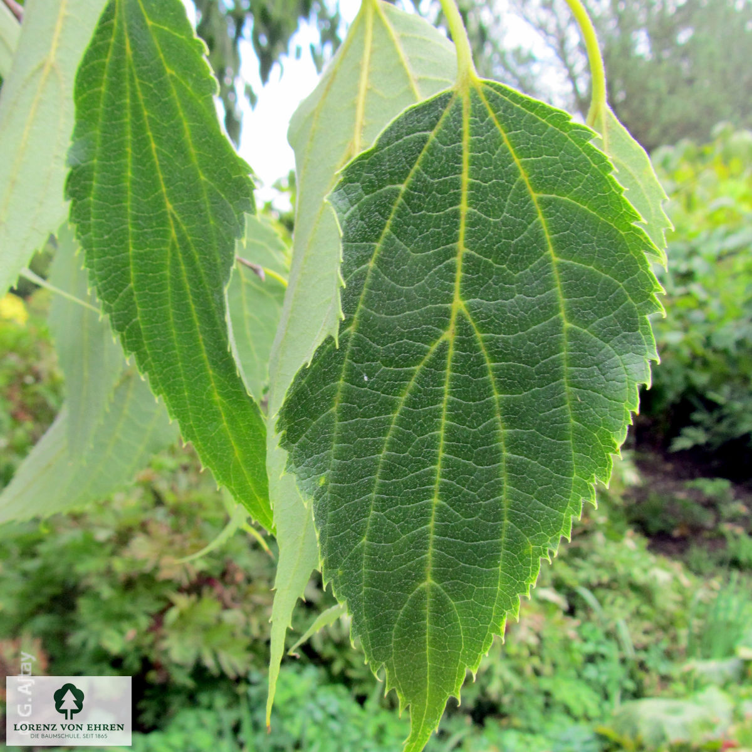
> Give the depth of the drooping leaf at pixel column 80, row 346 relative to the camera.
Roughly 21.2 centimetres
> Range to the pale underside of leaf at pixel column 257, row 301?
Roughly 21.4 centimetres
